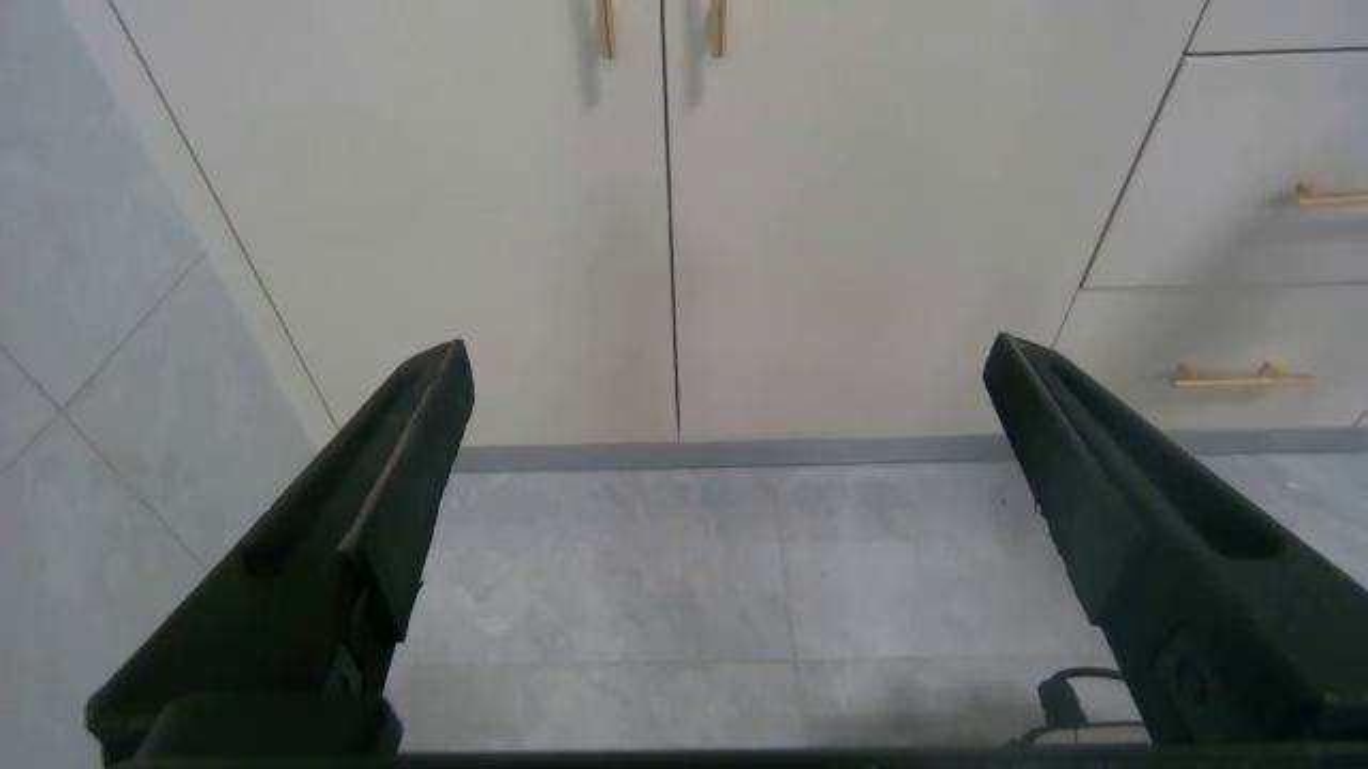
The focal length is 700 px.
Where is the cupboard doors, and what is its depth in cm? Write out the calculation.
Pixel: (856, 193)
Opposite edges: (676, 220), (1104, 220)
Size in the image = 1104 - 676 = 428 px
Physical size ≈ 41.6 cm
Distance from the camera = focal length * physical size / size in the image = 700 * 41.6 / 428 = 68.0 cm
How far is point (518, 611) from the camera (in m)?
0.86
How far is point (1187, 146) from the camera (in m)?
0.62
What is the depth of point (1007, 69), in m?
0.57
